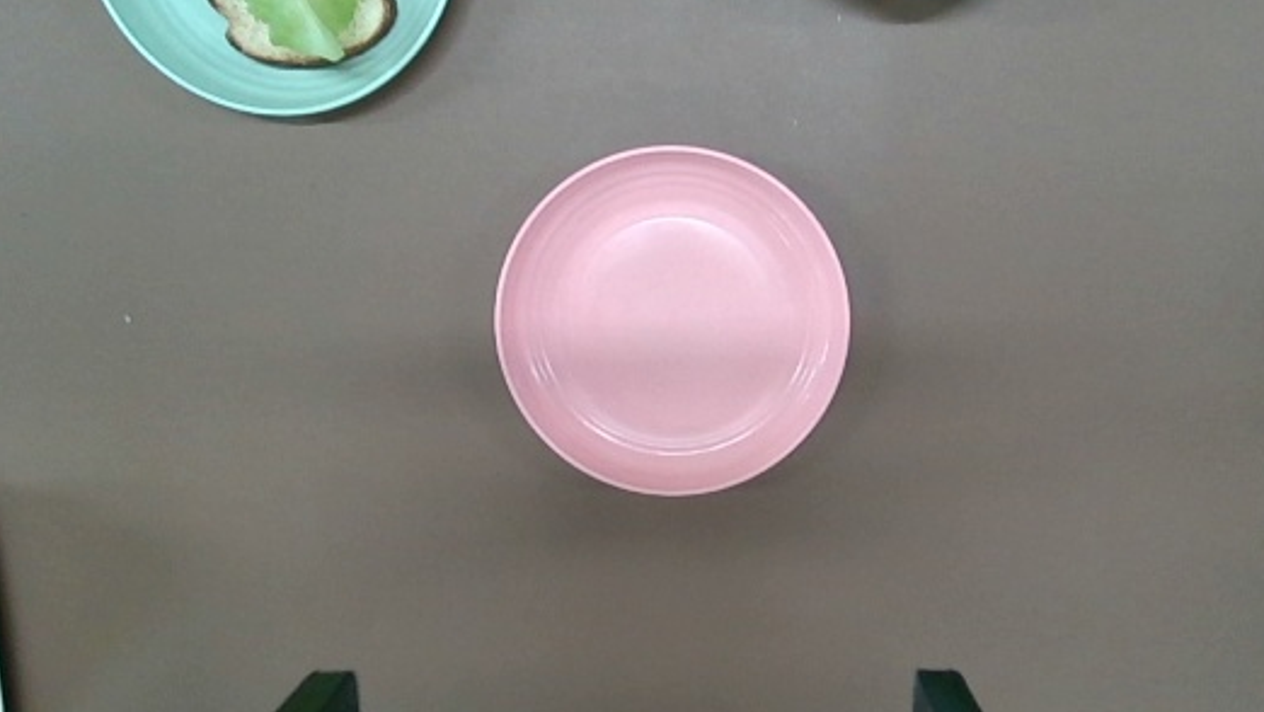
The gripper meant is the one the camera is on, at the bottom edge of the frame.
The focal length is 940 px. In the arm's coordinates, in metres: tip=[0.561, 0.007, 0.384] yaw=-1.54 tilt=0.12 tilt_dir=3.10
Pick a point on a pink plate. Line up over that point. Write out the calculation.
Pink plate: at (674, 318)
Going straight down, the gripper lands at: (685, 307)
Error right in the image ≈ -0.006 m
Error up in the image ≈ -0.007 m
Image right, in the arm's axes = (cos(yaw), sin(yaw)) = (cos(-1.54), sin(-1.54)) = (0.031, -1.000)
Image up, in the arm's axes = (-sin(yaw), cos(yaw)) = (1.000, 0.031)
Move = error right × image right + error up × image up = -0.006 × (0.031, -1.000) + (-0.007) × (1.000, 0.031) = (-0.007, 0.006) m
Target = tip + move = (0.561, 0.007) + (-0.007, 0.006) = (0.554, 0.013) m
Length of the move = √((-0.007)² + 0.006²) = 0.009 m
Already lined up (within 0.02 m)? 0.009 < 0.02, so yes
